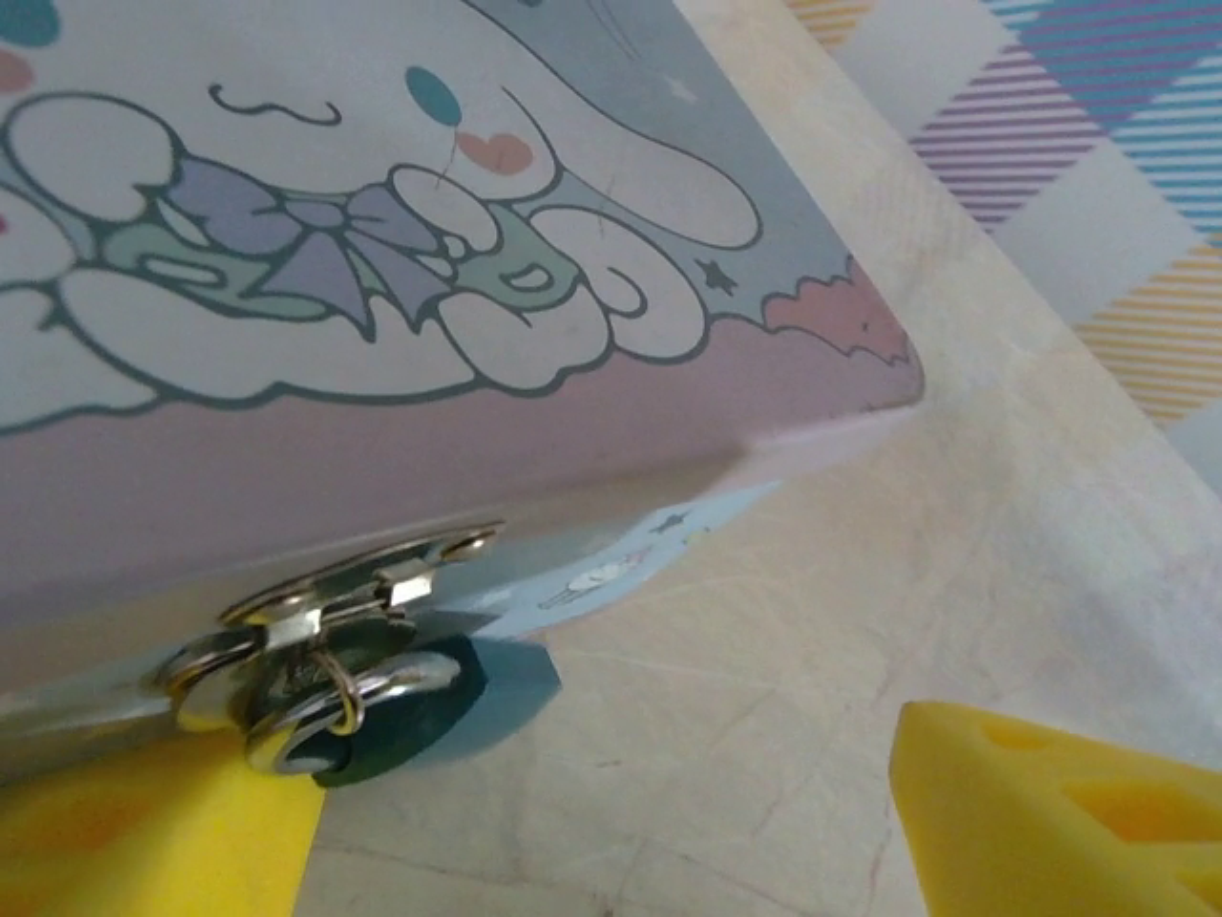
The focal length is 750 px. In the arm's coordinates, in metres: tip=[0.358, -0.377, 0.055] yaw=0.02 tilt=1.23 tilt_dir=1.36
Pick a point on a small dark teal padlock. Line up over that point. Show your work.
Small dark teal padlock: pixel (403, 705)
Spot straight below the gripper: (483, 813)
Offset right in the picture ≈ -0.027 m
Offset up in the picture ≈ -0.002 m
Picture right, in the arm's axes = (cos(yaw), sin(yaw)) = (cos(0.02), sin(0.02)) = (1.000, 0.020)
Picture up, in the arm's axes = (-sin(yaw), cos(yaw)) = (-0.020, 1.000)
Move = offset right · picture right + offset up · picture up = -0.027 · (1.000, 0.020) + (-0.002) · (-0.020, 1.000) = (-0.027, -0.003) m
Target = tip + move = (0.358, -0.377) + (-0.027, -0.003) = (0.331, -0.380) m
Length of the move = √((-0.027)² + (-0.003)²) = 0.027 m
Lined up before the move (within 0.02 m)? 0.027 ≥ 0.02, so no
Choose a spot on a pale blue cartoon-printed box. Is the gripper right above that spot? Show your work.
Pale blue cartoon-printed box: pixel (384, 287)
Spot straight below the gripper: (483, 813)
Offset right in the picture ≈ -0.046 m
Offset up in the picture ≈ 0.012 m
Picture right, in the arm's axes = (cos(yaw), sin(yaw)) = (cos(0.02), sin(0.02)) = (1.000, 0.020)
Picture up, in the arm's axes = (-sin(yaw), cos(yaw)) = (-0.020, 1.000)
Move = offset right · picture right + offset up · picture up = -0.046 · (1.000, 0.020) + 0.012 · (-0.020, 1.000) = (-0.046, 0.011) m
Target = tip + move = (0.358, -0.377) + (-0.046, 0.011) = (0.312, -0.366) m
Length of the move = √((-0.046)² + 0.011²) = 0.047 m
Lined up (within 0.02 m)? 0.047 ≥ 0.02, so no
